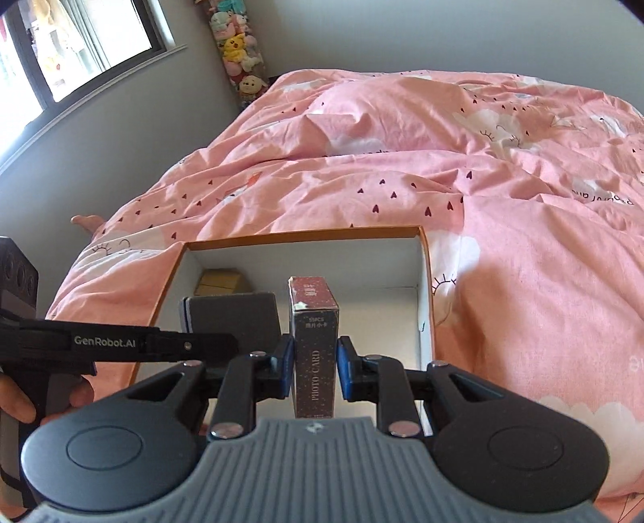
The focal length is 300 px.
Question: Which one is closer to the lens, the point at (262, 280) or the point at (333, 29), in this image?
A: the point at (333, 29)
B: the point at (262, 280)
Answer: B

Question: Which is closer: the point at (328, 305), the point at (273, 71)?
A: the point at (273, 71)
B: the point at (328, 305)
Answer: B

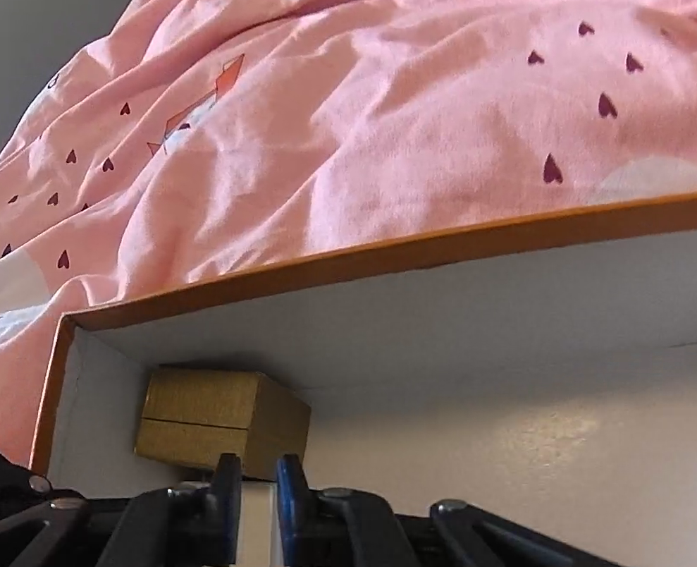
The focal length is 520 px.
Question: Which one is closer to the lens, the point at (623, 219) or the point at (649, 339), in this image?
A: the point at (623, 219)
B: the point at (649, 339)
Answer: A

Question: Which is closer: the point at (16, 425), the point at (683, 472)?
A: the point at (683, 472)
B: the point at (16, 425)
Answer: A

